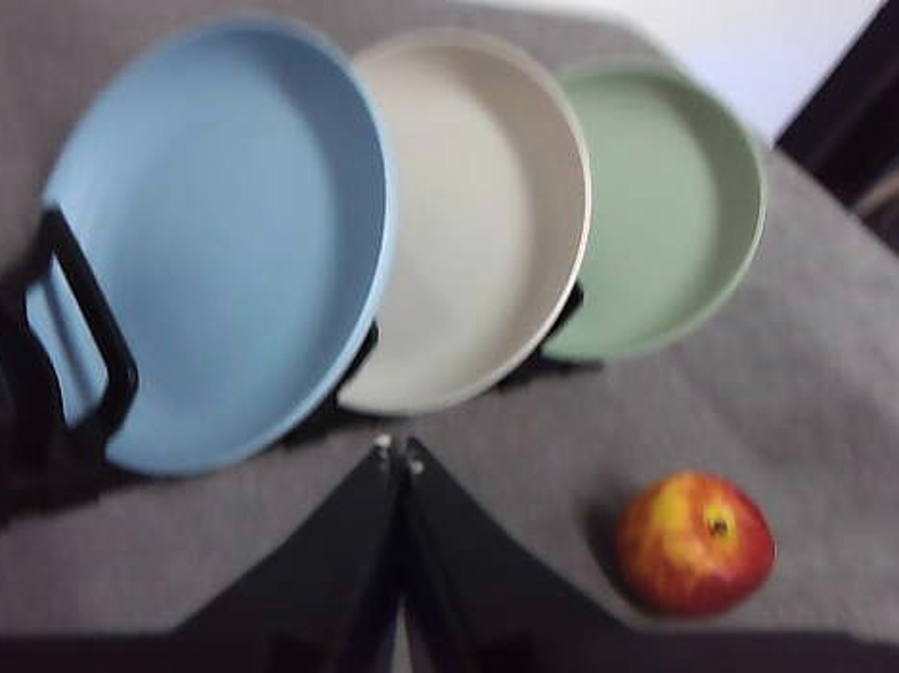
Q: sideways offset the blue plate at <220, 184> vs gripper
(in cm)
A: 8.2 centimeters to the left
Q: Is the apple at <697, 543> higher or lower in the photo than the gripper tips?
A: lower
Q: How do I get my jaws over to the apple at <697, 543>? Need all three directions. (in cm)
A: 14.6 centimeters to the right / 19.4 centimeters down / 24.2 centimeters forward
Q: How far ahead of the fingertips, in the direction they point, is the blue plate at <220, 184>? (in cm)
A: 27.9 centimeters
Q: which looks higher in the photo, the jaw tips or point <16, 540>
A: the jaw tips
